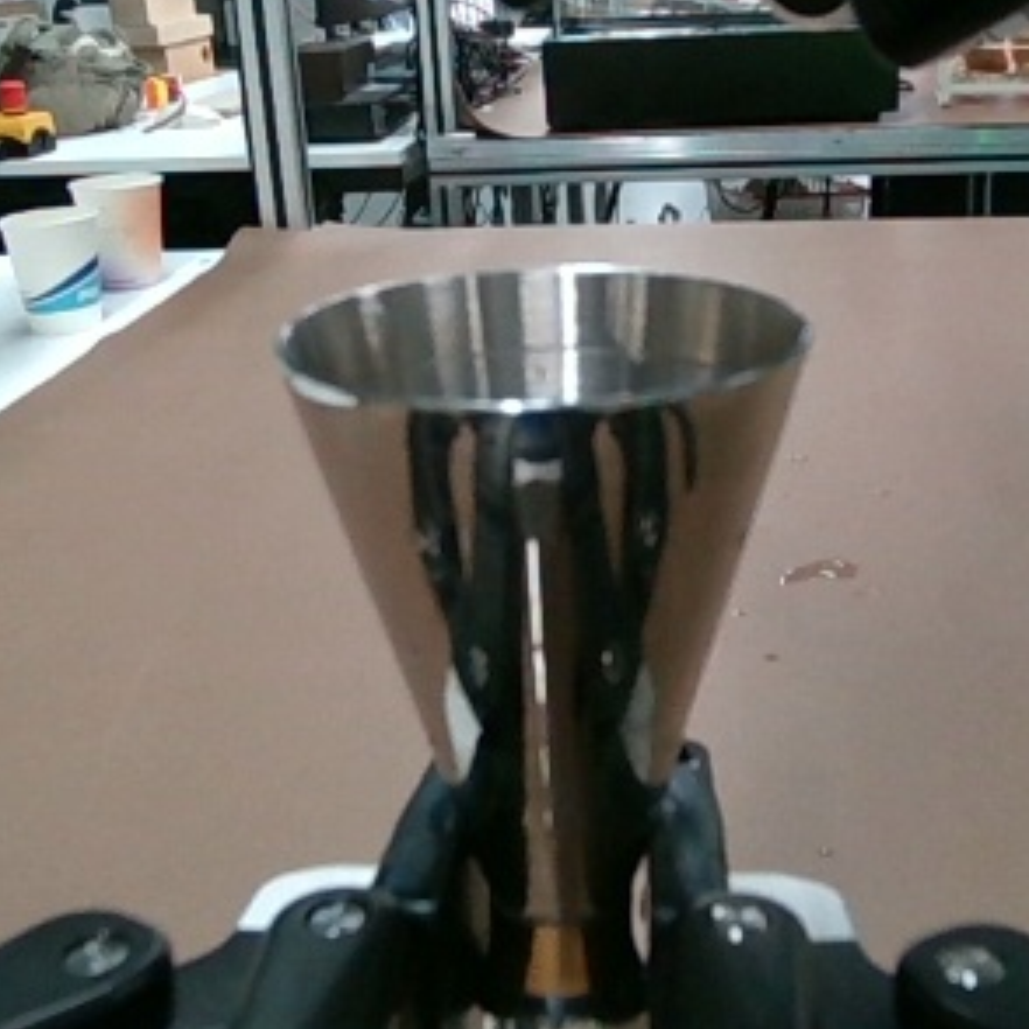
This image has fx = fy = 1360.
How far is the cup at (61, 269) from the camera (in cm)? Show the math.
Actual span ~ 5.8 cm
Endpoints: (16, 273), (99, 266)
Span in the image = sqrt((99 - 16)**2 + (273 - 266)**2) = 83 px
Distance = focal length * actual span / span in the image = 1360 * 5.8 / 83 = 95.0 cm
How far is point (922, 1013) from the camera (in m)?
0.107
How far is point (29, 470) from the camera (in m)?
0.712
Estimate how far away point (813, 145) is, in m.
1.783
